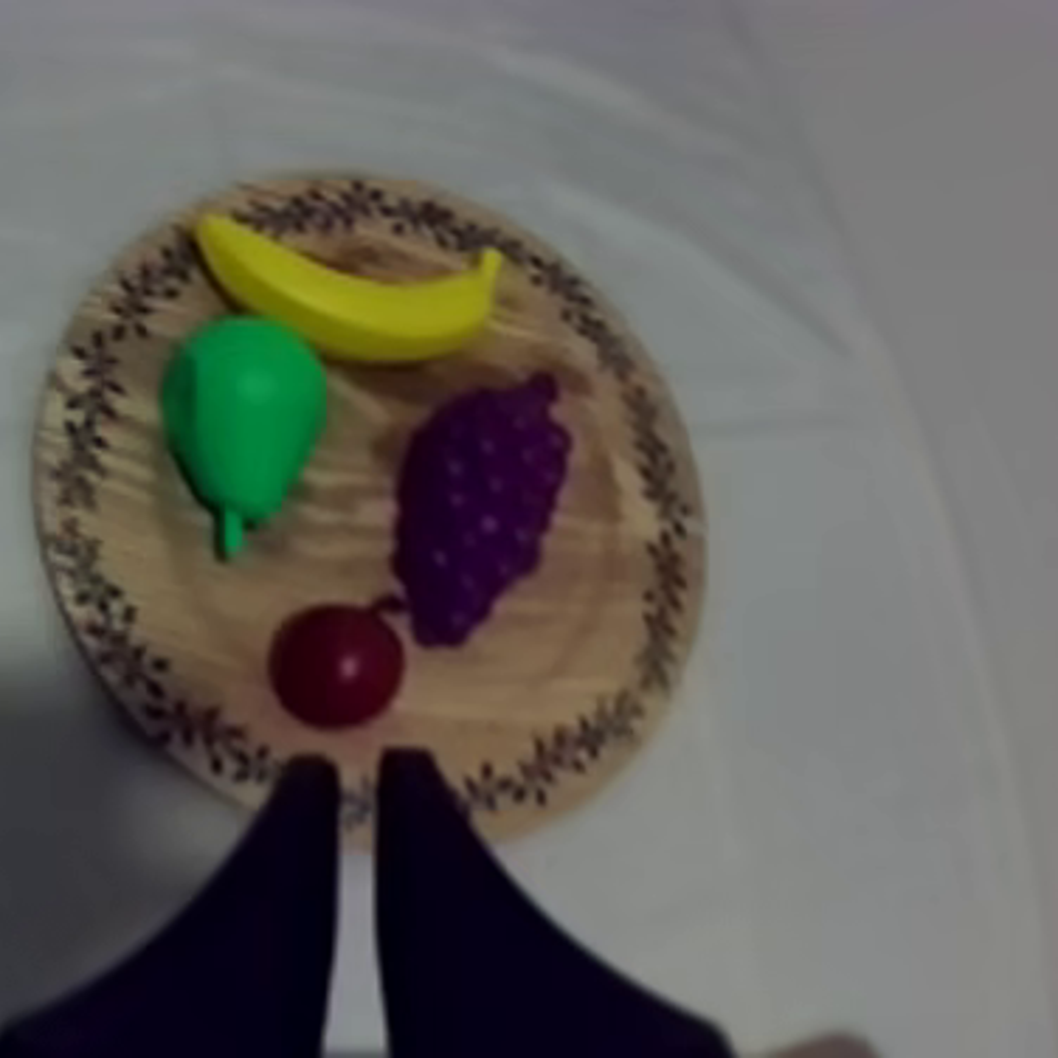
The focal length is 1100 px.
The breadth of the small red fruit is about 49 mm.
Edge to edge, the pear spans 61 mm.
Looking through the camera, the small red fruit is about 395 mm away.
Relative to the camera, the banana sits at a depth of 448 mm.
